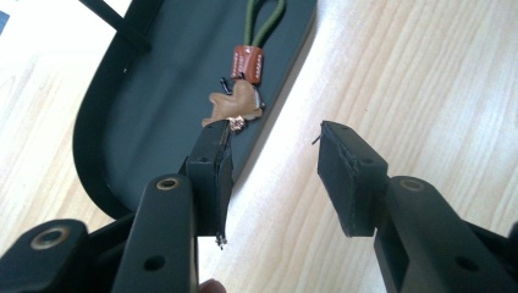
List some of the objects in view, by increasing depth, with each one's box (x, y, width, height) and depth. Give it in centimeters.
1. brown leather keychain: [202, 0, 84, 132], 23.2 cm
2. dark grey tray: [73, 0, 243, 217], 26.1 cm

